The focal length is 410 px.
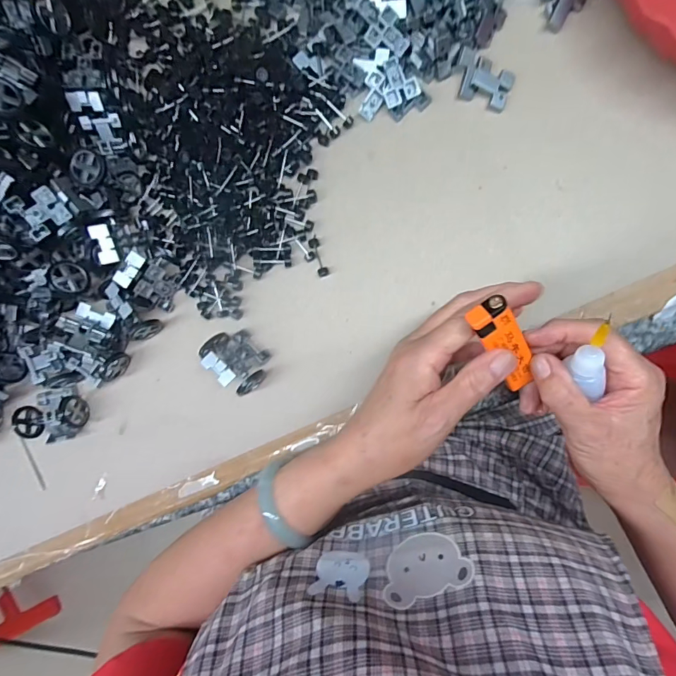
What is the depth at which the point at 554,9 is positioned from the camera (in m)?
0.313

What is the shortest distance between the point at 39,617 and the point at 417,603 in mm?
1337

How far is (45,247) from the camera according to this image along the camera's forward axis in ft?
1.109

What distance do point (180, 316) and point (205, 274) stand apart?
1.65 inches

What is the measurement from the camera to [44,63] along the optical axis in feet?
1.125

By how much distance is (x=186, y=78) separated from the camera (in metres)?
0.347

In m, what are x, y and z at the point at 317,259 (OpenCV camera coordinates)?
(-0.015, -0.062, 0.339)

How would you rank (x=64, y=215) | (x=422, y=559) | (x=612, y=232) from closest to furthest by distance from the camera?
(x=422, y=559)
(x=612, y=232)
(x=64, y=215)

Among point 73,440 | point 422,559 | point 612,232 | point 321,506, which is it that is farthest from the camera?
point 73,440

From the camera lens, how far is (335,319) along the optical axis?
338 millimetres

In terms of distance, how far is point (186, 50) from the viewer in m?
0.352

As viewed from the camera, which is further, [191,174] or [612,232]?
[191,174]

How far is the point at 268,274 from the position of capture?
345 millimetres

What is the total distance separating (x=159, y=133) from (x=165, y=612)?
1.193 feet

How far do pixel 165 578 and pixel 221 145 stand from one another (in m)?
0.326

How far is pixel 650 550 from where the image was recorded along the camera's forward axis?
25.3 cm

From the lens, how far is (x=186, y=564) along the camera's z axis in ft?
0.975

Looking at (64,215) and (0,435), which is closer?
(64,215)

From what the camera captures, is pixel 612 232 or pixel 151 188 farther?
pixel 151 188

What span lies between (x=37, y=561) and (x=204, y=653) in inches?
10.00

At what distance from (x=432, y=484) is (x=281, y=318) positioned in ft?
0.638

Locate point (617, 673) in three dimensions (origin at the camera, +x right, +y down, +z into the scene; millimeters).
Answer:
(127, 152, 164)

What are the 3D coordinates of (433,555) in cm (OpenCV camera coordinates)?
(5.8, 13.2, 23.3)
